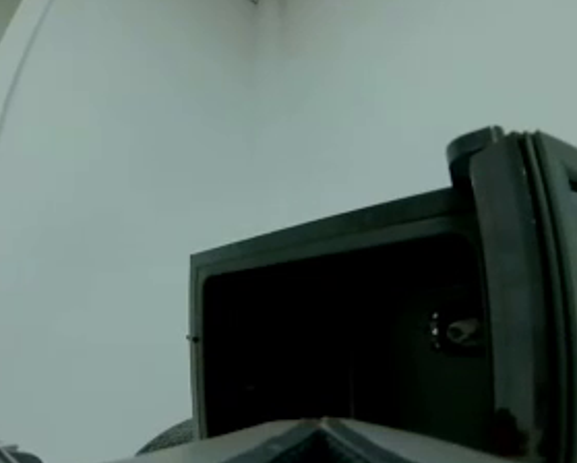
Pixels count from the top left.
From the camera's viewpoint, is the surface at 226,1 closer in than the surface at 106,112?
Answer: No.
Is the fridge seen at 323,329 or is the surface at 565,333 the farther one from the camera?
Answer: fridge seen at 323,329
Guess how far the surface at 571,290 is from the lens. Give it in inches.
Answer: 3.9
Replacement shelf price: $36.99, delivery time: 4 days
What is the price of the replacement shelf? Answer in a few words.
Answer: $36.99
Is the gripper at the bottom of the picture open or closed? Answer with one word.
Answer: Closed
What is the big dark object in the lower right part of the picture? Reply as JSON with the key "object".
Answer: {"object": "mini fridge"}
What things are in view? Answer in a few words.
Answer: black mini fridge, pale walls, gripper
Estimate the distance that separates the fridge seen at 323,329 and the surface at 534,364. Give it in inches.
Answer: 16.2
